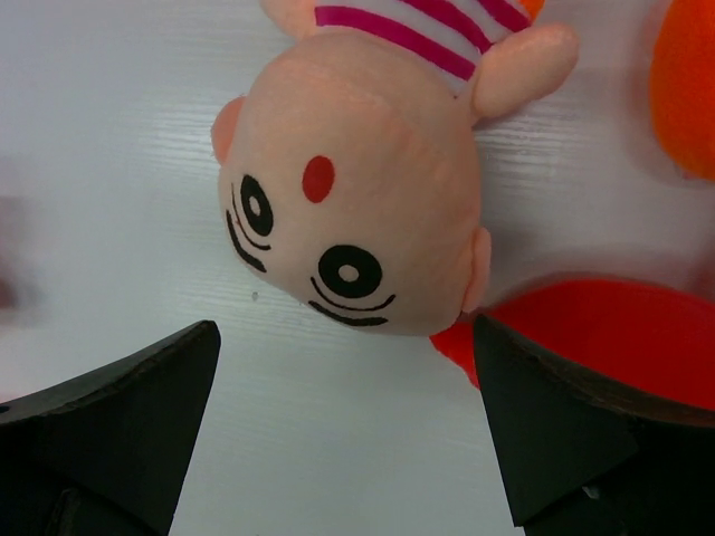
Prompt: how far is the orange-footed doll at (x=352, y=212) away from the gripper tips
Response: 4.0 cm

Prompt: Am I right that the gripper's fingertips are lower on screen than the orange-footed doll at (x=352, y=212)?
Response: yes

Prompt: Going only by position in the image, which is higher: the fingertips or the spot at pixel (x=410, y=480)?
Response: the fingertips

